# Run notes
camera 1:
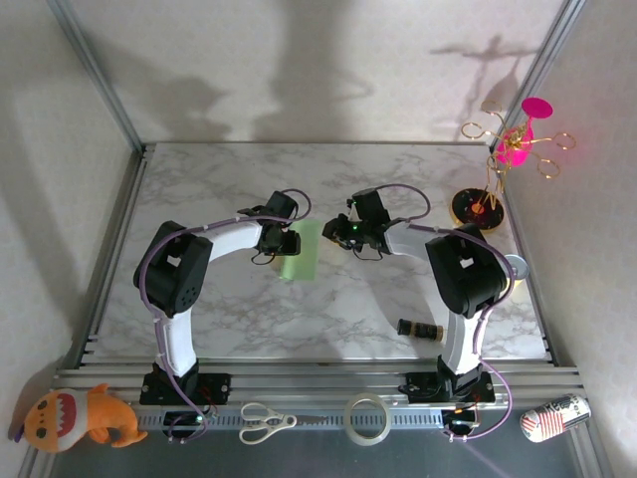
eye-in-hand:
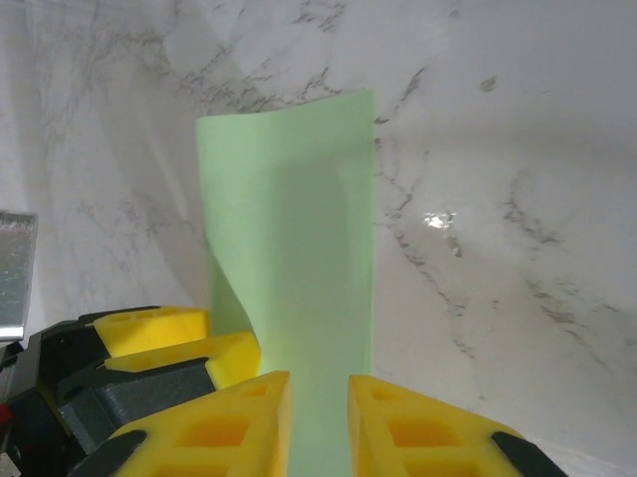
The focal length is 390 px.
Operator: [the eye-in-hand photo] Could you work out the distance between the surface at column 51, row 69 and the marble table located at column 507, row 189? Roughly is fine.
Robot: around 51 cm
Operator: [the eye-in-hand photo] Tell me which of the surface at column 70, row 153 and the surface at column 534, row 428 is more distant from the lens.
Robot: the surface at column 70, row 153
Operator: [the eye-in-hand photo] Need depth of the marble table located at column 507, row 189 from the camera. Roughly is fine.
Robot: around 10 cm
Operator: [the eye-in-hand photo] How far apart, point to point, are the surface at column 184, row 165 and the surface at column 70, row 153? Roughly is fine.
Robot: around 28 cm
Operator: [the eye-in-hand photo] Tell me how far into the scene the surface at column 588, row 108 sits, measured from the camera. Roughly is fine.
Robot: around 8 cm
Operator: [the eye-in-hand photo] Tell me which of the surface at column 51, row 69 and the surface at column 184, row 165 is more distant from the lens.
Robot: the surface at column 51, row 69
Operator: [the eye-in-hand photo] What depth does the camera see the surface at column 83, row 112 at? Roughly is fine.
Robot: around 36 cm
